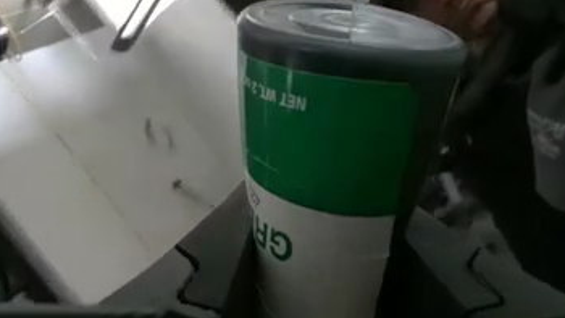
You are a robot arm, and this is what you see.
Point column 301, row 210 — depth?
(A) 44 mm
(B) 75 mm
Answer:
(B)
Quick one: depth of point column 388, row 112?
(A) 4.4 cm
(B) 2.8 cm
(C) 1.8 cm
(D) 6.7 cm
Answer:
(D)
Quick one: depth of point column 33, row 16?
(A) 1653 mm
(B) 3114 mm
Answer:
(B)
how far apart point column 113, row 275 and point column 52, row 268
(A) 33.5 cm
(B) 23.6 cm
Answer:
(A)
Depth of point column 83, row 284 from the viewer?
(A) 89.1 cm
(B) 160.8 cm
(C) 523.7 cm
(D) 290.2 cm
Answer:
(D)
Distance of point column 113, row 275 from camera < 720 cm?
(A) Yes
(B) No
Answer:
(A)
